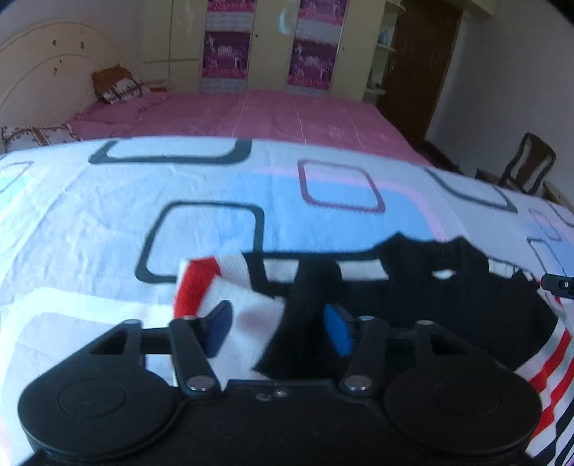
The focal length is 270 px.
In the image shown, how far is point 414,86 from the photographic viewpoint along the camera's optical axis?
94.34 inches

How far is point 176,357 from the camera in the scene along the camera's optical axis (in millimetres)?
70

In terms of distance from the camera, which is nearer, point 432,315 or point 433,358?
point 433,358

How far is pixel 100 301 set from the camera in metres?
0.163

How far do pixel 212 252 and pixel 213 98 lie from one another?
5.171 ft

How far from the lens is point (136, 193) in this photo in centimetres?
25.5

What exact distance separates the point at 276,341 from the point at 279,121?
1.118m

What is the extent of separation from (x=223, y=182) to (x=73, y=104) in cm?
140.5

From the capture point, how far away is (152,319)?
0.163 meters

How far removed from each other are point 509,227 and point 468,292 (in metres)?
0.265

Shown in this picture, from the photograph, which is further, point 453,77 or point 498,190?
point 453,77

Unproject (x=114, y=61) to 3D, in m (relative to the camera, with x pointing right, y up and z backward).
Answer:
(-1.139, 1.258, -1.246)

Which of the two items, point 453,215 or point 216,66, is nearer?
point 453,215

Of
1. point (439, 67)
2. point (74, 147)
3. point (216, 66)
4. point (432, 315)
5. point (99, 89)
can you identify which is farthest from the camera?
point (439, 67)

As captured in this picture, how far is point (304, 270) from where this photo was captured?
0.182 m

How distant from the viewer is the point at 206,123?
1.117 meters

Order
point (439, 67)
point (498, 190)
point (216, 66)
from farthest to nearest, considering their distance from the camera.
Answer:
point (439, 67)
point (216, 66)
point (498, 190)

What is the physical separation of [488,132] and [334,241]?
283.6cm

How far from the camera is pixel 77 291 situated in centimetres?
16.4

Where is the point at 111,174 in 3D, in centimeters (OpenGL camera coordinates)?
(-21.1, 8.7, -27.7)

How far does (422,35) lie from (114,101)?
300.6cm

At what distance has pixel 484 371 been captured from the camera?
0.175ft

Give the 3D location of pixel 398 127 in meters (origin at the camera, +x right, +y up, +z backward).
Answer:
(1.406, 1.391, -2.760)
